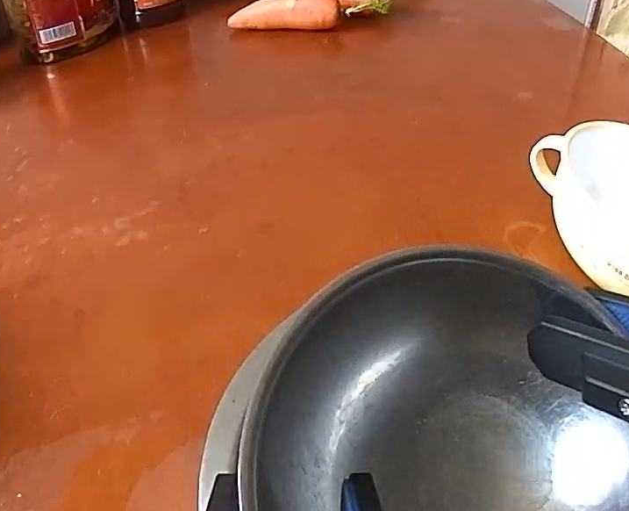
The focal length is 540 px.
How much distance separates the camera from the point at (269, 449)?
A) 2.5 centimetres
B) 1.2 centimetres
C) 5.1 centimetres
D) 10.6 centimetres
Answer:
D)
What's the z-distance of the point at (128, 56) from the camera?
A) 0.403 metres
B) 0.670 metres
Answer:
A)
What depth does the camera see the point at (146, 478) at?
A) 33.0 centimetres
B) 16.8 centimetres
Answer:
B)
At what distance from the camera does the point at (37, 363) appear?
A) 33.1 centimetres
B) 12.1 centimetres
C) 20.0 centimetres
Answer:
C)
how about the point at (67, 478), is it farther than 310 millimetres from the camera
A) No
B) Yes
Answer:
A)
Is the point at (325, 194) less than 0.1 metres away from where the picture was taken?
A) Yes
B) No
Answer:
B)
